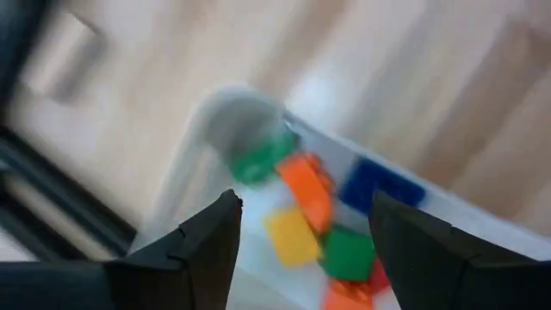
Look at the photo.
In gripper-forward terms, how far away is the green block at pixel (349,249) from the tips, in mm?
53 millimeters ahead.

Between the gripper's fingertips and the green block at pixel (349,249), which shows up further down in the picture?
The green block at pixel (349,249) is further down in the picture.

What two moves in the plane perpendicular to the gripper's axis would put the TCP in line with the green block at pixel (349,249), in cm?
You'd move 3.6 centimeters to the right and 6.2 centimeters down.

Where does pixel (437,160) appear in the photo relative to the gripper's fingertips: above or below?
Pixel (437,160) appears above the gripper's fingertips in the photo.

